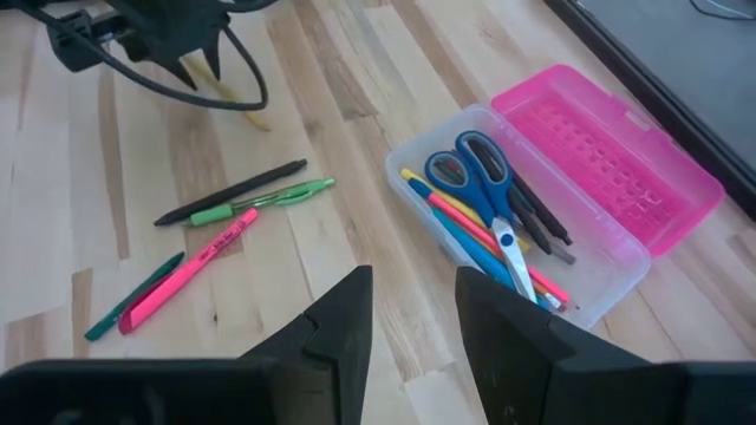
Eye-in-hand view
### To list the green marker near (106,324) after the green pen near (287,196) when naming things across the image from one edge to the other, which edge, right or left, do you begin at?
Right

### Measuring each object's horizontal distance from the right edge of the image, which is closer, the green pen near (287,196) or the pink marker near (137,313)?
The green pen

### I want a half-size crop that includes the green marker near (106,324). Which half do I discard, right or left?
Right

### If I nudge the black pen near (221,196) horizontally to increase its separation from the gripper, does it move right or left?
Left

